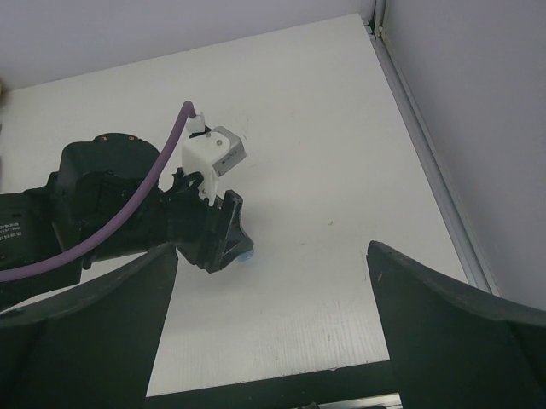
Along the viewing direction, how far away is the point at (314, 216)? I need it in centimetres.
Maybe 53.7 cm.
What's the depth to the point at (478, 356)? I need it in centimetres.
I'd estimate 6.9 cm.
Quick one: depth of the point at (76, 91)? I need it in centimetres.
Its depth is about 75.6 cm.
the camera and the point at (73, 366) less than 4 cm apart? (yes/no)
No.
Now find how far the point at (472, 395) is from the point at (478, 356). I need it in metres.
I'd say 0.011 m.
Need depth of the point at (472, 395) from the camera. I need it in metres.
It's roughly 0.073 m from the lens.
